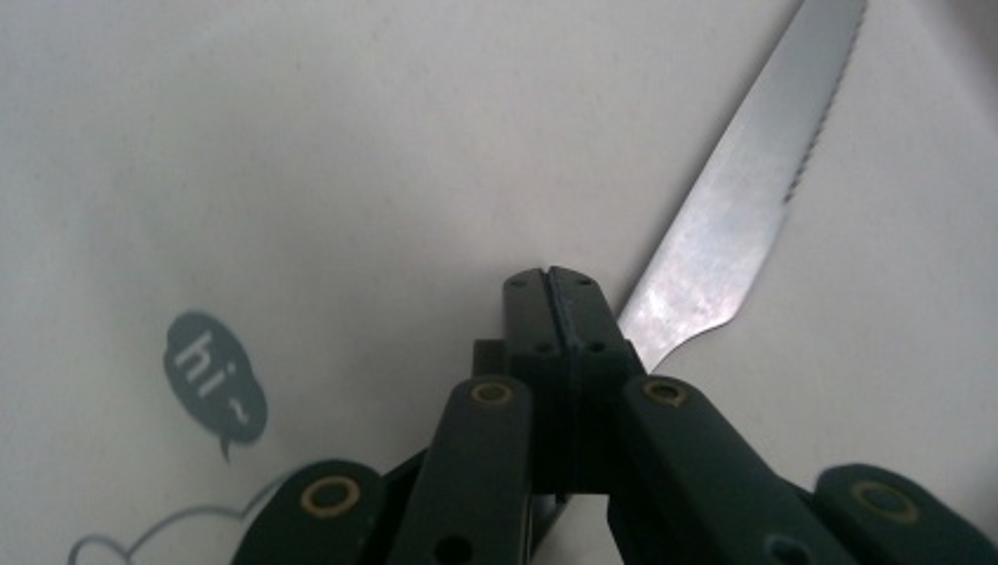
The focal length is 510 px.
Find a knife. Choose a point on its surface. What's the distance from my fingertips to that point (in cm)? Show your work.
Where the fingertips would meet: at (538, 311), depth: about 11.2 cm
Knife: at (690, 290), depth: about 11.1 cm
Ahead = object depth - fingertip depth = 11.1 - 11.2 = -0.1 cm
Right of the fingertips: about 3.3 cm
Down from the fingertips: about -0.5 cm
Total distance = sqrt(ahead^2 + right^2 + down^2) = sqrt((-0.1)^2 + 3.3^2 + (-0.5)^2) = 3.3 cm
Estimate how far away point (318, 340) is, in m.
0.113
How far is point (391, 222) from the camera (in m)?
0.113
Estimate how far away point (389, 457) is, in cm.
11.3
